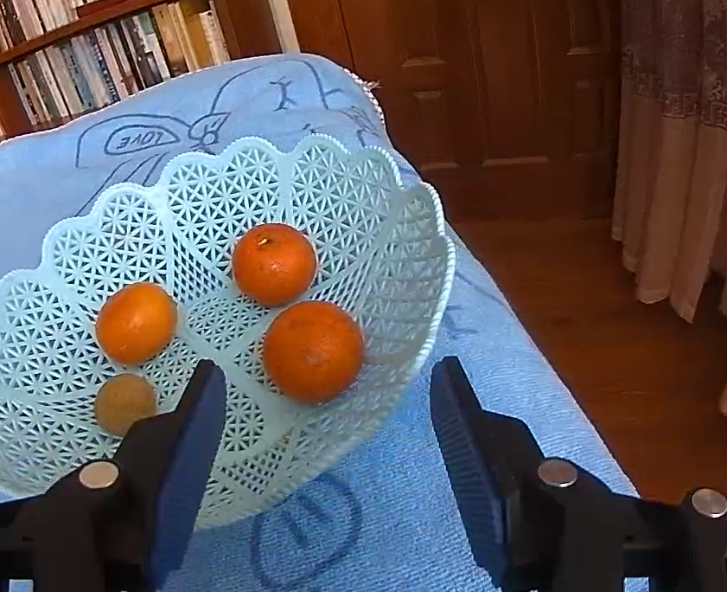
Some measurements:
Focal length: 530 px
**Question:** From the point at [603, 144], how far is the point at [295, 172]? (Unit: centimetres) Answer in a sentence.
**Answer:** The distance from the point at [603, 144] to the point at [295, 172] is 123.6 centimetres.

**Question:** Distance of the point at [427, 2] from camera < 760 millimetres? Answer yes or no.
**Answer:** no

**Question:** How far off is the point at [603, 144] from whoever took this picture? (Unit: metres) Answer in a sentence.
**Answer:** Along the camera's viewing axis, the point at [603, 144] is 1.253 metres out.

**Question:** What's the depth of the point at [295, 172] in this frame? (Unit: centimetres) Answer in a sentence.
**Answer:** In this image, the depth of the point at [295, 172] is roughly 26.5 centimetres.

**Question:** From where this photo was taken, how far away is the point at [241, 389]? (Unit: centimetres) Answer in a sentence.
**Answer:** The point at [241, 389] lies at roughly 21.9 centimetres from the camera.

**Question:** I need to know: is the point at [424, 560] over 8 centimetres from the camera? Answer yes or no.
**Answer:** yes

